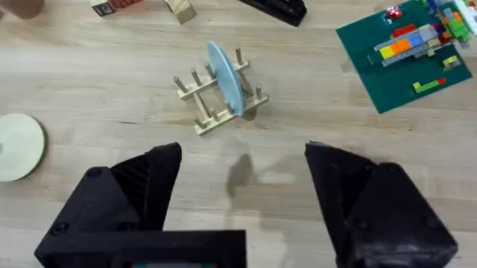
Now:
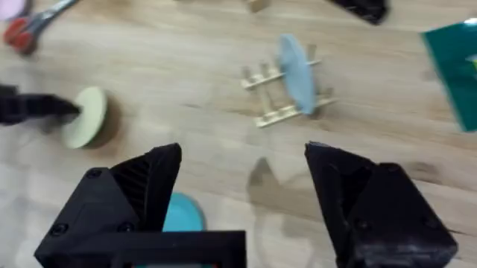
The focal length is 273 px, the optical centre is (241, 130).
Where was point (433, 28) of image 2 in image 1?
[346, 24]
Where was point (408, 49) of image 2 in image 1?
[325, 45]
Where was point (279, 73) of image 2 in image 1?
[213, 79]
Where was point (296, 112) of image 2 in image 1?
[231, 115]
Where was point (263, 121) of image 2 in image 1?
[202, 128]
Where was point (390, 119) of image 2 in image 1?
[318, 111]
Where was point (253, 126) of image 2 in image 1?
[192, 135]
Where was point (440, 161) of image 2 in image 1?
[364, 143]
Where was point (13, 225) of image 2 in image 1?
out of view
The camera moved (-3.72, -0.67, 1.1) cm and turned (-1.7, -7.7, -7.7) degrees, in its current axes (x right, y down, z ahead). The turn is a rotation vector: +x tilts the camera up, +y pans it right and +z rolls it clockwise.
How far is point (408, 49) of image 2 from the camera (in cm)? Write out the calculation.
Same point in image 1: (325, 45)
Lens distortion: small
With the camera's turn undone = (325, 45) rotated by (1.7, 7.7, 7.7) degrees = (380, 46)
Disparity in x = 380 - 408 = -28 px
Pixels from centre = 380 - 241 = 139 px
Depth = (focal length * move right - pixels from centre * move ahead) / disparity = (273 * (-3.72) - 139 * 1.1) / (-28) = (-1015.56 - 152.9) / (-28) = -1168.46 / (-28) = 41.7 cm
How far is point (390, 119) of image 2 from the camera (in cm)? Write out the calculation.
Same point in image 1: (318, 111)
Lens distortion: small
With the camera's turn undone = (318, 111) rotated by (1.7, 7.7, 7.7) degrees = (362, 115)
Disparity in x = 362 - 390 = -28 px
Pixels from centre = 362 - 241 = 121 px
Depth = (focal length * move right - pixels from centre * move ahead) / disparity = (273 * (-3.72) - 121 * 1.1) / (-28) = (-1015.56 - 133.1) / (-28) = -1148.66 / (-28) = 41.0 cm
